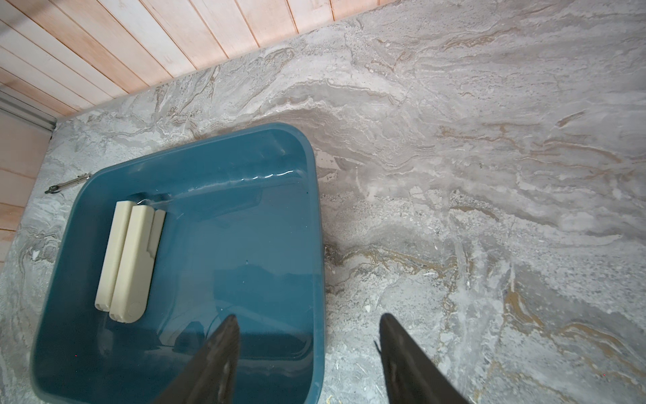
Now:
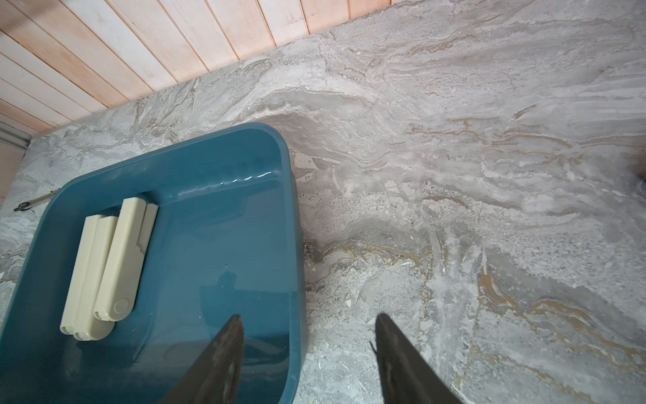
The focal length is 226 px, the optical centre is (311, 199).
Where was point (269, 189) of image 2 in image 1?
[290, 187]
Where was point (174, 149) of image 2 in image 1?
[197, 146]
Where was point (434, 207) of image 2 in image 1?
[462, 218]
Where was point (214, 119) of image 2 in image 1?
[234, 111]
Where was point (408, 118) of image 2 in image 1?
[439, 120]
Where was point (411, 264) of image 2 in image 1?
[434, 275]
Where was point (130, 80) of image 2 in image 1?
[150, 66]
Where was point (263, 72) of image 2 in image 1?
[285, 62]
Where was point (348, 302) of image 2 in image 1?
[367, 307]
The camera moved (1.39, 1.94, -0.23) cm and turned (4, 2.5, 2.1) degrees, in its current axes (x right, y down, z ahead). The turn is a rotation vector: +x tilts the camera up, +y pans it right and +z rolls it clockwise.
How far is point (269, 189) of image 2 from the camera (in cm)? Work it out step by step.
Match in image 1: (290, 187)
Lens distortion: small
With the camera's turn undone = (290, 187) rotated by (-4, -2.5, -2.1) degrees = (280, 204)
Shift in y = 204 - 189 = 15 px
Pixels from centre = 204 - 199 = 5 px
Depth = (focal length × move down - pixels from centre × move ahead) / shift = (226 × 1.94 - 5 × (-0.23)) / 15 = (438.44 - (-1.15)) / 15 = 439.59 / 15 = 29.3 cm
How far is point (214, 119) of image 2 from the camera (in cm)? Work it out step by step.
Match in image 1: (234, 111)
Lens distortion: small, but non-square pixels can throw off triangulation
Depth ≈ 37.3 cm
